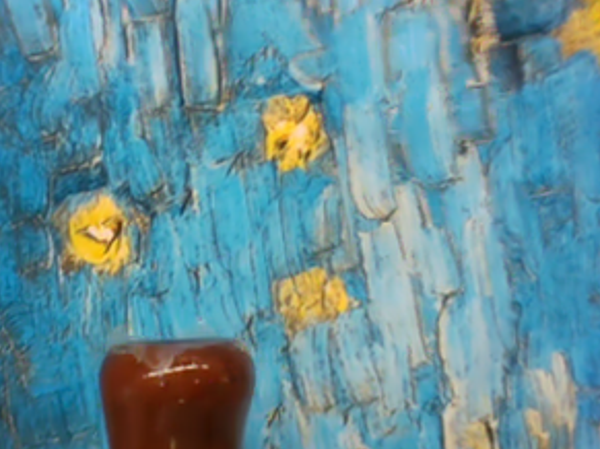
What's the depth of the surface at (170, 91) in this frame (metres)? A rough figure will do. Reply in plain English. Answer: 0.30 meters or so.
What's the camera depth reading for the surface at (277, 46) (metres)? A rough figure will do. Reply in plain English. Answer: 0.30 meters from the camera.
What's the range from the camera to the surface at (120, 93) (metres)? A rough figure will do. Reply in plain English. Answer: About 0.30 meters from the camera.
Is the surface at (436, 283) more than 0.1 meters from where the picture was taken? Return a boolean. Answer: true
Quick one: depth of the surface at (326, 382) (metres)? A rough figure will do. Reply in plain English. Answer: Roughly 0.31 meters from the viewpoint.
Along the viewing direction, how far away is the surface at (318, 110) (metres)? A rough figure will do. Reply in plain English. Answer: Its depth is about 0.31 meters.
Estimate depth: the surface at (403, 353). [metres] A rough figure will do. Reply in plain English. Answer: Close to 0.31 meters.
